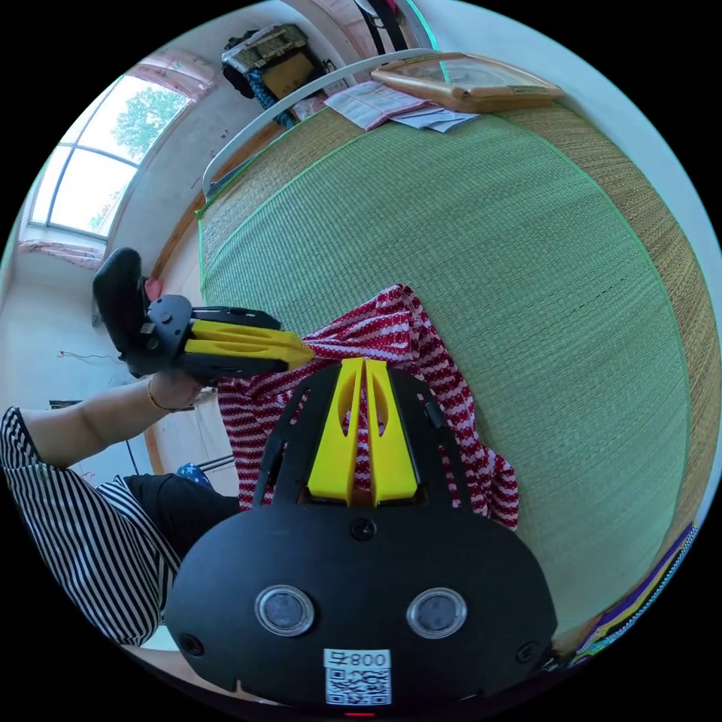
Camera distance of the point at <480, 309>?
9.4 inches, roughly.
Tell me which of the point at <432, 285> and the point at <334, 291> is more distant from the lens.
The point at <334, 291>, it's more distant.
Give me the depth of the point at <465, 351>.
Close to 9.7 inches.
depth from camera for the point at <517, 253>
Roughly 8.5 inches.
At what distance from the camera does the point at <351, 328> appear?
Somewhere near 11.3 inches.
